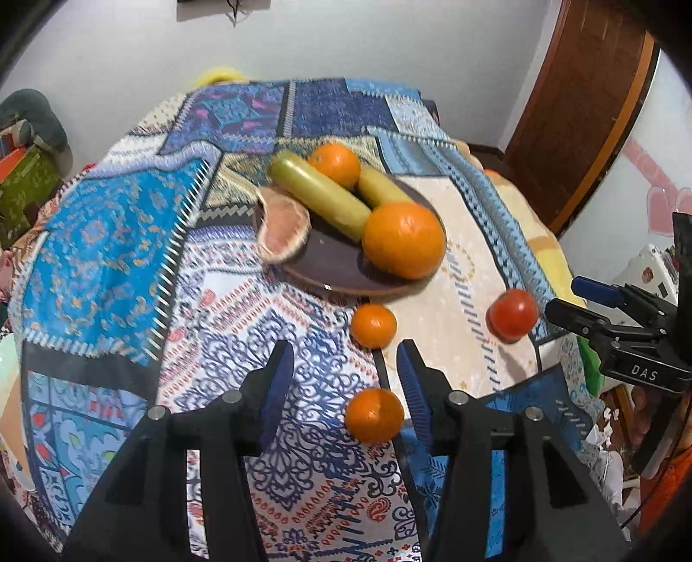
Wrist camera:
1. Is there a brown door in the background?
Yes, on the right side.
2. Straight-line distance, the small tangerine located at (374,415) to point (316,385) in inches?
2.0 inches
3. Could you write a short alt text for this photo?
Robot grippers reach over a bed with a patchwork-patterned cover, where a dark plate of produce sits near some loose round fruit.
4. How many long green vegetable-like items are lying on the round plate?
There are two long green items on the plate.
